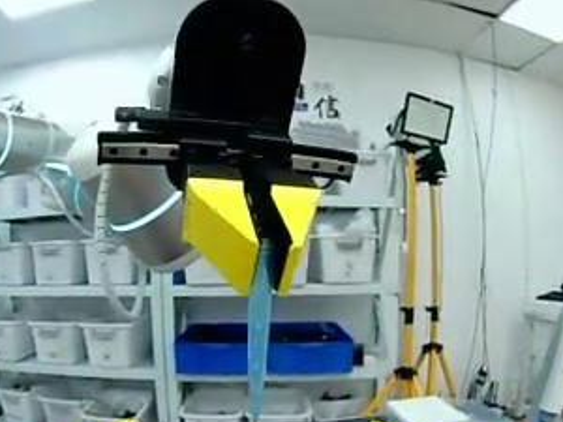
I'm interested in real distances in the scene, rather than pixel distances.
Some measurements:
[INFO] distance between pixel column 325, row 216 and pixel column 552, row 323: 153cm.
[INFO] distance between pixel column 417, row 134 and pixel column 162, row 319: 148cm.
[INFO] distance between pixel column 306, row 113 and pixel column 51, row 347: 205cm.
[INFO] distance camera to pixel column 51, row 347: 171cm.
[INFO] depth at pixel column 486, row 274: 247cm.
